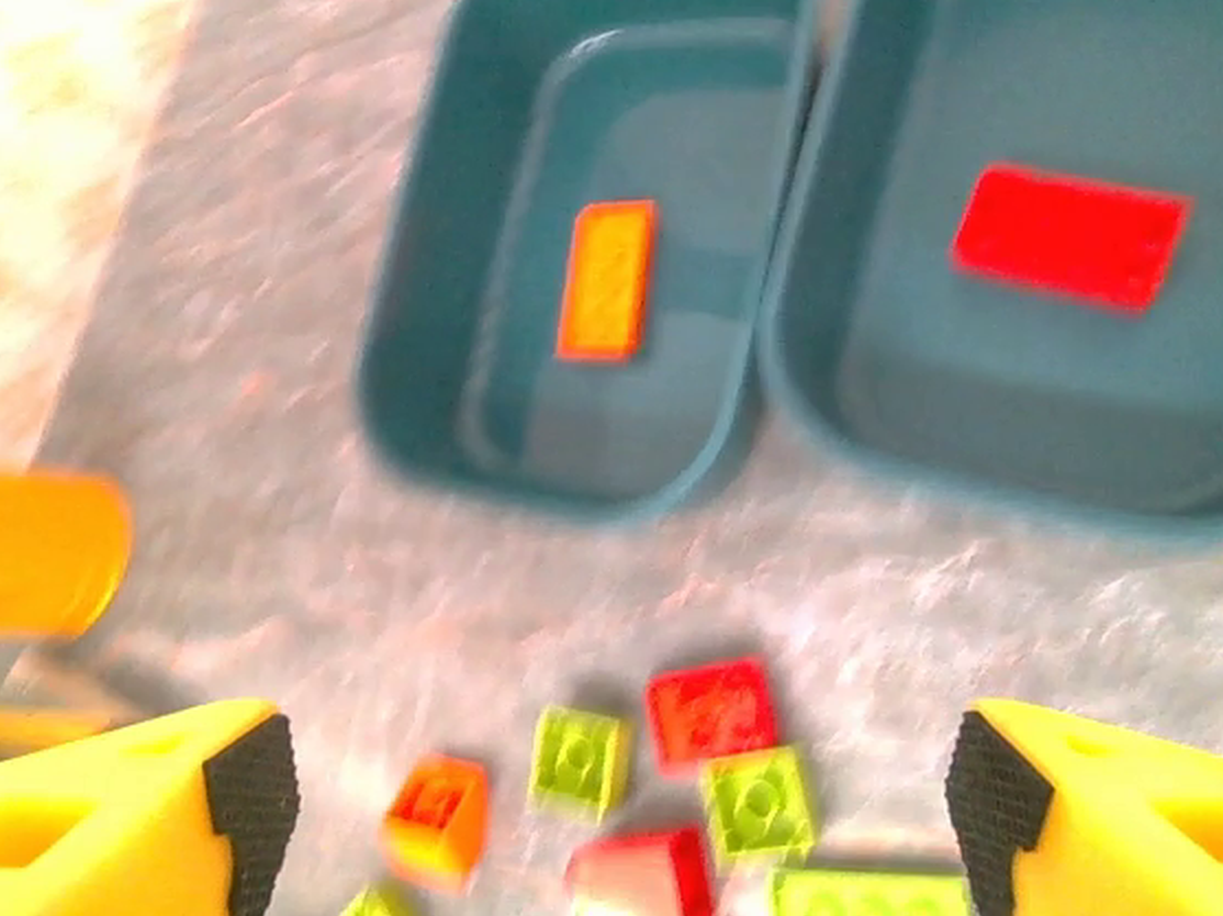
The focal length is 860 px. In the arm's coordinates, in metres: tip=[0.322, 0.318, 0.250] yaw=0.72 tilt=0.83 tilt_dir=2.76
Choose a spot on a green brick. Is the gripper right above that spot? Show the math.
Green brick: pixel (754, 791)
Where the gripper would land: (921, 677)
Error right in the image ≈ -0.056 m
Error up in the image ≈ -0.038 m
Image right, in the arm's axes = (cos(yaw), sin(yaw)) = (cos(0.72), sin(0.72)) = (0.752, 0.659)
Image up, in the arm's axes = (-sin(yaw), cos(yaw)) = (-0.659, 0.752)
Move = error right × image right + error up × image up = -0.056 × (0.752, 0.659) + (-0.038) × (-0.659, 0.752) = (-0.017, -0.065) m
Goal = tip + move = (0.322, 0.318) + (-0.017, -0.065) = (0.305, 0.253) m
Distance to move = √((-0.017)² + (-0.065)²) = 0.067 m
Lined up (within 0.02 m)? 0.067 ≥ 0.02, so no
